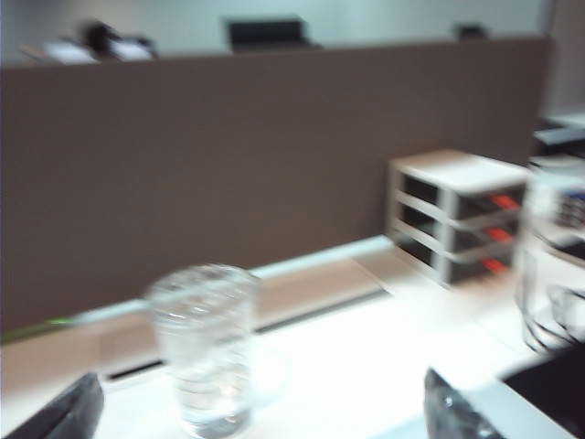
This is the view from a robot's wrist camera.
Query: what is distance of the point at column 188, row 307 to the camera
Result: 337 mm from the camera.
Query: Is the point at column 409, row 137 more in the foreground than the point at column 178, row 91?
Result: No
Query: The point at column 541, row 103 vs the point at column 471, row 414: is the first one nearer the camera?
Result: No
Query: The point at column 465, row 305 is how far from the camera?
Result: I'd say 559 mm.
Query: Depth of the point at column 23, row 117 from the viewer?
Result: I'd say 452 mm.
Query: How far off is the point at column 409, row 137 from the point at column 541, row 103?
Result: They're about 280 mm apart.
